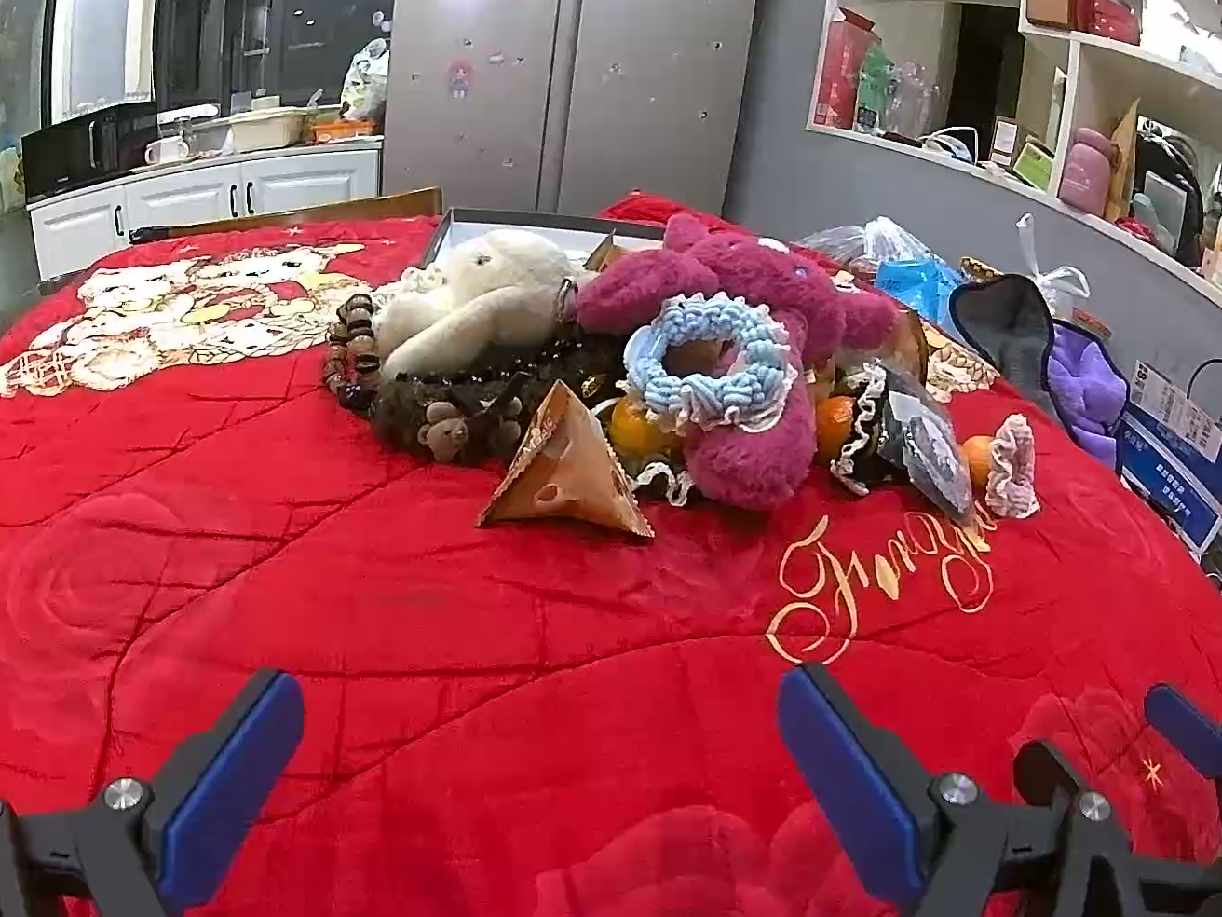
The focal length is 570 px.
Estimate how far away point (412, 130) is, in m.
1.10
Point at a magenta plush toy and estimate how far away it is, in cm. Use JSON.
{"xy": [752, 444], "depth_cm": 18.4}
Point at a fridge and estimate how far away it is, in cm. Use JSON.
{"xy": [575, 36], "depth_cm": 100.1}
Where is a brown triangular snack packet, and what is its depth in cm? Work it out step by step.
Position in the image: (565, 468)
Edge pixels: (566, 518), (577, 397)
Size in the image = √((577 - 566)² + (518 - 397)²) = 121 px
Actual size ≈ 4.0 cm
Depth = focal length · actual size / size in the image = 570 · 4.0 / 121 = 18.8 cm
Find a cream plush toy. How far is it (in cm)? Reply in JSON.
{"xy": [482, 298], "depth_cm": 22.3}
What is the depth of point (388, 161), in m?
1.13
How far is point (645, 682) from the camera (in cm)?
15.2
